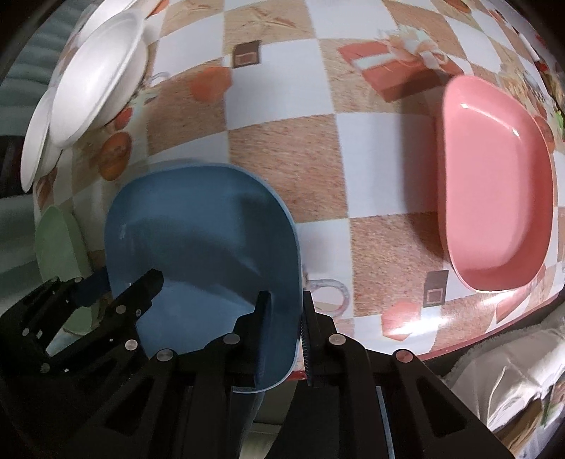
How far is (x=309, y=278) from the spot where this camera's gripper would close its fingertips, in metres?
0.021

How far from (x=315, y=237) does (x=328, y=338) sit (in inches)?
2.72

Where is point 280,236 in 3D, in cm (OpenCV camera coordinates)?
(-0.2, -0.2, 12.1)

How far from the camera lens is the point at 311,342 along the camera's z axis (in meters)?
0.077

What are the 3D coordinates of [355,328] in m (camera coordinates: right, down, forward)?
(0.052, 0.064, 0.142)

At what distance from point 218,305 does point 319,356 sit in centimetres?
9.3

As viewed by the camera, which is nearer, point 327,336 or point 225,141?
point 327,336

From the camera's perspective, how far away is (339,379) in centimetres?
6.3

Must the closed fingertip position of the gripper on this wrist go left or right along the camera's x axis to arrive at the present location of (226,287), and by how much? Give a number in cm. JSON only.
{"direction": "left", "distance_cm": 4.0}

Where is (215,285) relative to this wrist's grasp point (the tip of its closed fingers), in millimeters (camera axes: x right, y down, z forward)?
(-48, -6, 10)

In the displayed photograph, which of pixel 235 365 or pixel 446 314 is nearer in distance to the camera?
pixel 235 365

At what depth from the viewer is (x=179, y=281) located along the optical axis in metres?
0.141

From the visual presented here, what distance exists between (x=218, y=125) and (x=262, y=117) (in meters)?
0.030

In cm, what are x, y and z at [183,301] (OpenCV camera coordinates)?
(-7.5, 4.6, 14.4)

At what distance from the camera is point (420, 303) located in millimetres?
134

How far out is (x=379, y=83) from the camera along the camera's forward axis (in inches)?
4.15

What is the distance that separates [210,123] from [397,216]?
0.448 feet

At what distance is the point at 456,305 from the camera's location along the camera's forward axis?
130 millimetres

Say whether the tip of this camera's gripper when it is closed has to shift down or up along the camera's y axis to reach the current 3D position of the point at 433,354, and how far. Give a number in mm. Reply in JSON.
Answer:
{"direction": "down", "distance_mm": 66}

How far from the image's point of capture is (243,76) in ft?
0.374

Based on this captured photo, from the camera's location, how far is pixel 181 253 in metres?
0.136

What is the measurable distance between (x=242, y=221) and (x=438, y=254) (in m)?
0.135

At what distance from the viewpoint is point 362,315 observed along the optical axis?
5.50 inches

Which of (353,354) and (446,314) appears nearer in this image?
(353,354)

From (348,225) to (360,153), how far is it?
0.046 metres
